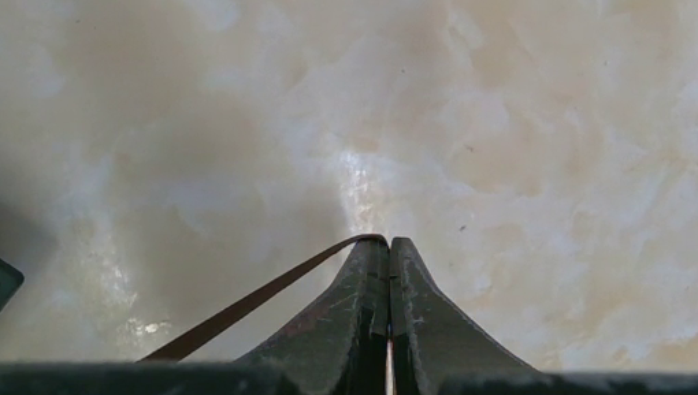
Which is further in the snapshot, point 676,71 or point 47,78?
point 676,71

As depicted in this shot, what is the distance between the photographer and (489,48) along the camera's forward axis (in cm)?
18.5

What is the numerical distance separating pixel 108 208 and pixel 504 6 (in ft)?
0.44

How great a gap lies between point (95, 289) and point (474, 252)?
112mm

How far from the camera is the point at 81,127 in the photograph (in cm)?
16.3

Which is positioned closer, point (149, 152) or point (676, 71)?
point (149, 152)

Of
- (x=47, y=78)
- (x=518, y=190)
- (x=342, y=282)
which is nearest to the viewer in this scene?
(x=342, y=282)

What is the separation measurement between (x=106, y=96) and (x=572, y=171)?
14.6cm

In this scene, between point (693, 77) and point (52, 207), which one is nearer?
point (52, 207)

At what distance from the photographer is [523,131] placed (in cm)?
19.1

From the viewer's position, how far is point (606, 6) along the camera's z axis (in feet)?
0.63

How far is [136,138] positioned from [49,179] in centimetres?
2.4

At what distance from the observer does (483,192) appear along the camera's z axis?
19.0cm

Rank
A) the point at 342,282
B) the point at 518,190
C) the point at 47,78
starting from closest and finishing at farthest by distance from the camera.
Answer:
the point at 342,282 < the point at 47,78 < the point at 518,190

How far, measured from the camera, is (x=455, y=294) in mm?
192

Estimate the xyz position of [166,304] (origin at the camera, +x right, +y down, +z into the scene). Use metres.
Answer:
(-0.051, 0.030, 0.173)

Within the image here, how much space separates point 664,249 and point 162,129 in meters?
0.18

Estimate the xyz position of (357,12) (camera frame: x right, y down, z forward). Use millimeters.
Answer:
(3, -55, 175)

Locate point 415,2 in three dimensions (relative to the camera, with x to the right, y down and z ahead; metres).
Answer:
(0.021, -0.060, 0.178)

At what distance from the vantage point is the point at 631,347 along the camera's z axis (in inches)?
8.23

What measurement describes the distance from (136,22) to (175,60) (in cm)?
1.4

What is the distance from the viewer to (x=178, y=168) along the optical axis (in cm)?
16.9

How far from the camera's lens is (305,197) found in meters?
0.18
